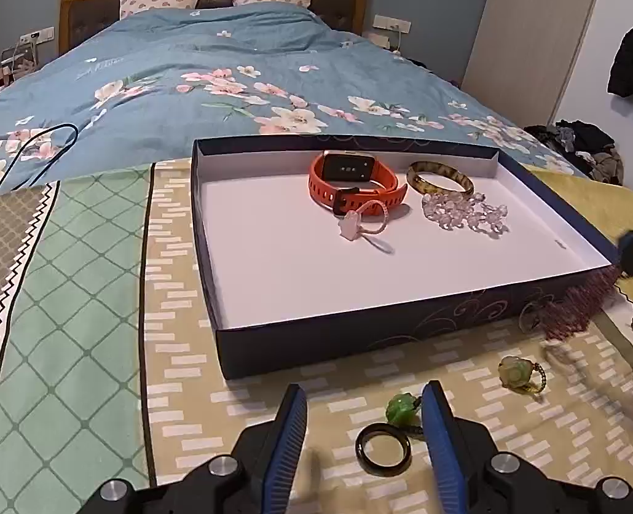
[request] For this image, determine the depth of the green stone at column 402, row 408. Report lengths in m. Leave out the unit.
[reply] 0.139
[request] I need to know: is the navy tray at column 335, row 340 over 0.28 m from the camera?
[reply] no
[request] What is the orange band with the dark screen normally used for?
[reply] It looks like a fitness tracker, worn on the wrist to tell the time and track activity.
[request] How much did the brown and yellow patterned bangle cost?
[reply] Can't tell from a photo.
[request] Along the viewing direction, how far away is the spot at column 475, row 264? Report lengths in m. Leave out the unit.
[reply] 0.239
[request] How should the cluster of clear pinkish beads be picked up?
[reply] Grip it gently and lift it slowly so the beads don't snag or come loose.
[request] Taking 0.32 m as the threshold, is the spot at column 183, row 303 beyond it from the camera?
[reply] no
